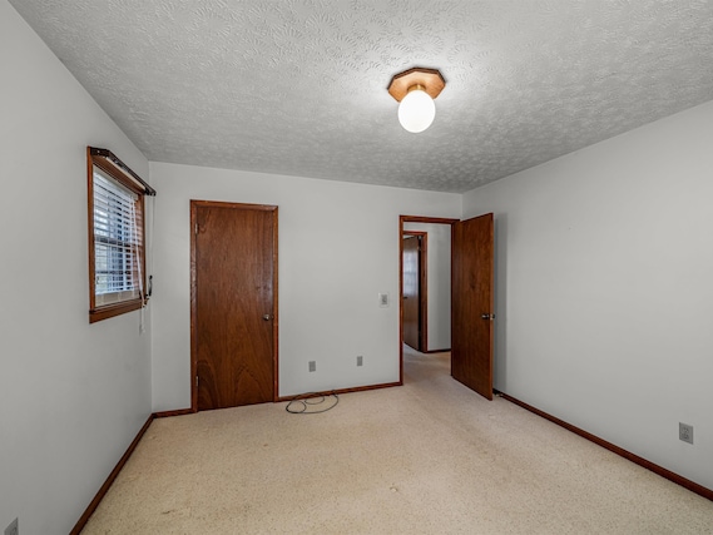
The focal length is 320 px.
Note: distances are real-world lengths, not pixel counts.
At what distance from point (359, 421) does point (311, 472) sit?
2.67 feet

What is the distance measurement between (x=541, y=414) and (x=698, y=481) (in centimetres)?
114

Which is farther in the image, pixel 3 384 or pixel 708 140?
pixel 708 140

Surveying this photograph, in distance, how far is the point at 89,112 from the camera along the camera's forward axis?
193 centimetres

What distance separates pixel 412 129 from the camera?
5.48ft

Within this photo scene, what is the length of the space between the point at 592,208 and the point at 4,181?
3.58 meters

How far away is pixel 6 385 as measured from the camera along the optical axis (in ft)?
4.14

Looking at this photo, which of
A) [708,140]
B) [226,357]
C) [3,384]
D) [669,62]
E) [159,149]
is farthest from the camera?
[226,357]

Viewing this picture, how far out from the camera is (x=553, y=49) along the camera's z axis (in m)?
1.44

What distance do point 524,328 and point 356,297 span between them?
1860 mm

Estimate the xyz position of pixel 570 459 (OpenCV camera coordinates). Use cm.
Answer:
(160, 143, 230)

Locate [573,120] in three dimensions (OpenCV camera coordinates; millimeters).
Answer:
(1516, -1021, 2151)

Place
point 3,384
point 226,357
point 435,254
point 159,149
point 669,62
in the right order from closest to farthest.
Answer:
point 3,384 < point 669,62 < point 159,149 < point 226,357 < point 435,254

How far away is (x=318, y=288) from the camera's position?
11.9 ft

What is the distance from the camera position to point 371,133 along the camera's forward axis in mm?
2414

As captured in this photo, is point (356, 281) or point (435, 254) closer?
point (356, 281)

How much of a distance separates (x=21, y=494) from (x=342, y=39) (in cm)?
232

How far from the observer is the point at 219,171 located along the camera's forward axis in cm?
331

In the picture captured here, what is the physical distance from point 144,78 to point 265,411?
288cm

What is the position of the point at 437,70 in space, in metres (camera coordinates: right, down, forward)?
(0.42, -1.01, 1.62)

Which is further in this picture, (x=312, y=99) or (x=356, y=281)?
(x=356, y=281)

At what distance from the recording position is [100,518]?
186 cm

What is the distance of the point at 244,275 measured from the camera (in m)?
3.39
